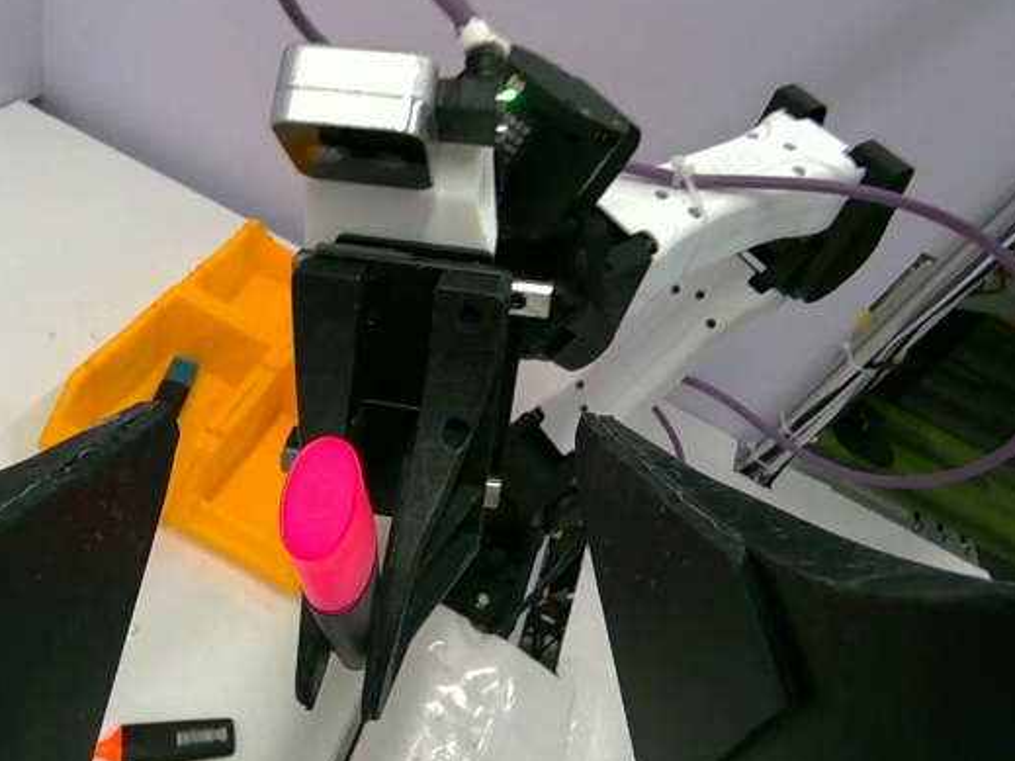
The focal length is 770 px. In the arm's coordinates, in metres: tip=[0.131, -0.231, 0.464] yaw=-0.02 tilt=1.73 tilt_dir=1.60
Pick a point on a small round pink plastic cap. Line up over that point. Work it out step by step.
Small round pink plastic cap: pixel (325, 509)
Spot straight below the gripper: (362, 442)
Gap right in the image ≈ -0.006 m
Gap up in the image ≈ -0.016 m
Image right, in the arm's axes = (cos(yaw), sin(yaw)) = (cos(-0.02), sin(-0.02)) = (1.000, -0.020)
Image up, in the arm's axes = (-sin(yaw), cos(yaw)) = (0.020, 1.000)
Move = gap right × image right + gap up × image up = -0.006 × (1.000, -0.020) + (-0.016) × (0.020, 1.000) = (-0.006, -0.016) m
Target = tip + move = (0.131, -0.231) + (-0.006, -0.016) = (0.125, -0.247) m
Length of the move = √((-0.006)² + (-0.016)²) = 0.017 m
Already lined up (within 0.02 m)? 0.017 < 0.02, so yes
